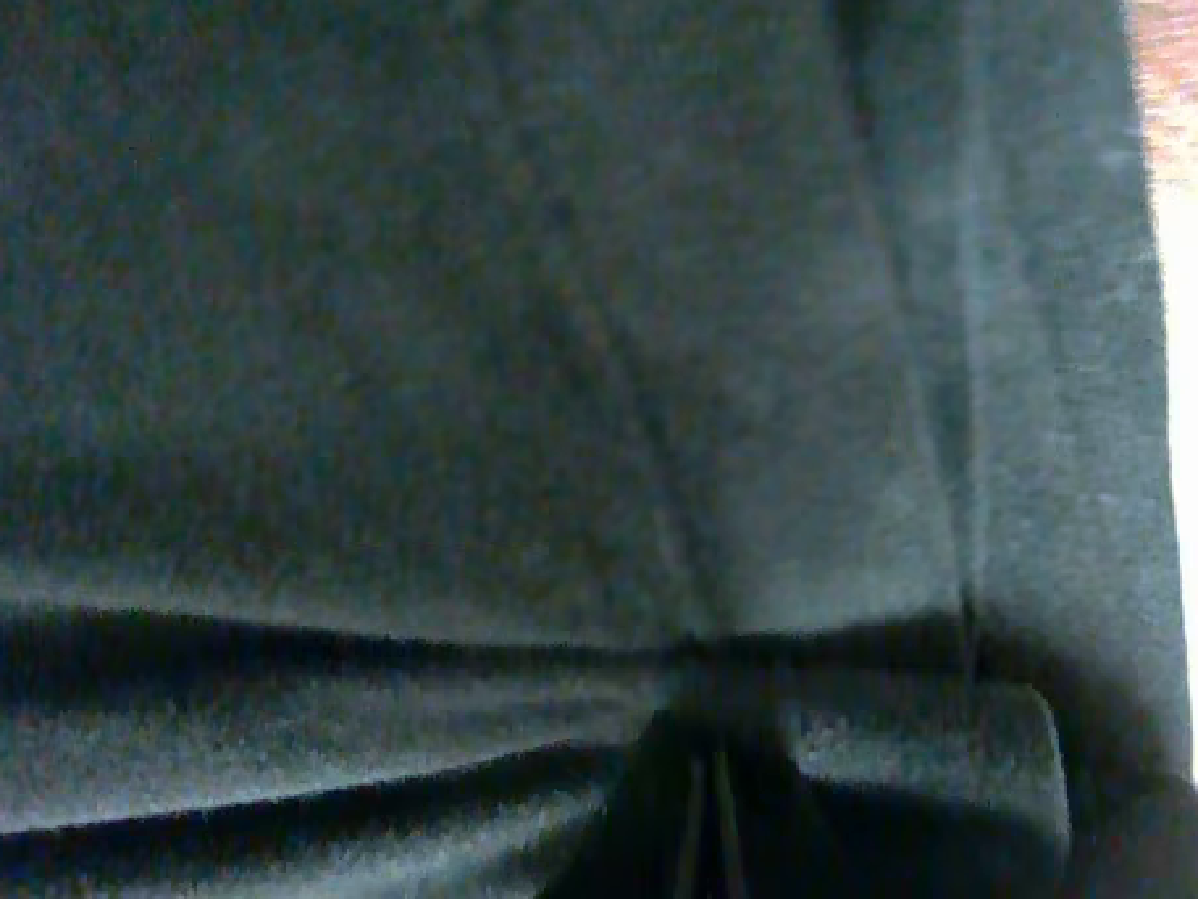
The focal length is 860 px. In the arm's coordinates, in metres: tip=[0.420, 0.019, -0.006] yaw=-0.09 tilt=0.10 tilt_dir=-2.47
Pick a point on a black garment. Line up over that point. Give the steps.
Black garment: pixel (521, 382)
Going straight down, the gripper lands at: (716, 649)
Error right in the picture ≈ -0.024 m
Error up in the picture ≈ 0.032 m
Picture right, in the arm's axes = (cos(yaw), sin(yaw)) = (cos(-0.09), sin(-0.09)) = (0.996, -0.090)
Picture up, in the arm's axes = (-sin(yaw), cos(yaw)) = (0.090, 0.996)
Move = error right × picture right + error up × picture up = -0.024 × (0.996, -0.090) + 0.032 × (0.090, 0.996) = (-0.021, 0.034) m
Goal = tip + move = (0.420, 0.019) + (-0.021, 0.034) = (0.399, 0.053) m
Distance to move = √((-0.021)² + 0.034²) = 0.040 m
Lined up to begin with (within 0.02 m)? 0.040 ≥ 0.02, so no
